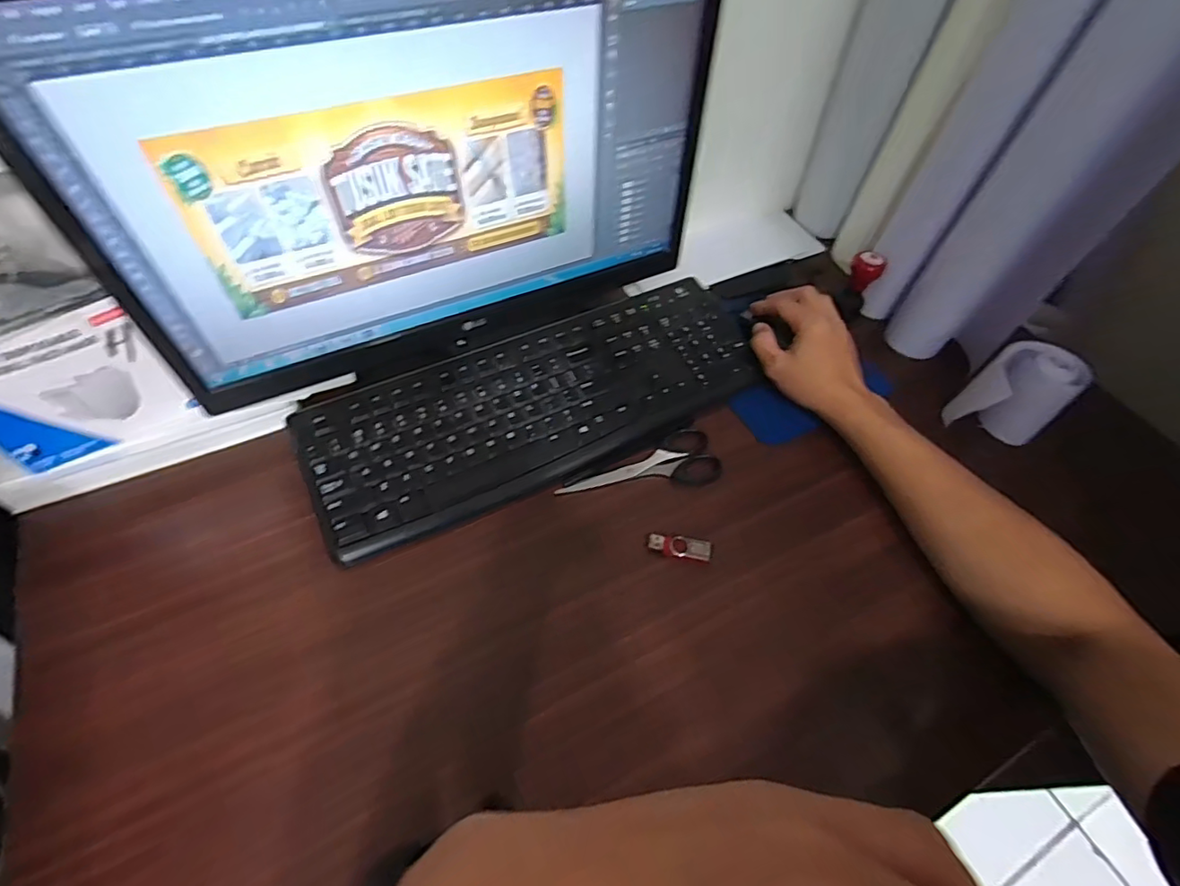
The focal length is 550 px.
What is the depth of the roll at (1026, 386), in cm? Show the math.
Edge pixels: (942, 420), (1091, 372)
Physical size parallel to the image plane ~ 15.1 cm
Size in pixels = sqrt((1091 - 942)**2 + (420 - 372)**2) = 157 px
Depth = focal length * physical size / size in pixels = 550 * 15.1 / 157 = 52.9 cm
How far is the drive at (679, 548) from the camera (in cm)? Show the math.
Edge pixels: (645, 541), (712, 552)
Physical size parallel to the image plane ~ 5.6 cm
Size in pixels = sqrt((712 - 645)**2 + (552 - 541)**2) = 68 px
Depth = focal length * physical size / size in pixels = 550 * 5.6 / 68 = 45.3 cm
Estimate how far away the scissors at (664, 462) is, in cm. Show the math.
Edge pixels: (556, 489), (716, 479)
Physical size parallel to the image plane ~ 14.7 cm
Size in pixels = sqrt((716 - 556)**2 + (489 - 479)**2) = 160 px
Depth = focal length * physical size / size in pixels = 550 * 14.7 / 160 = 50.5 cm
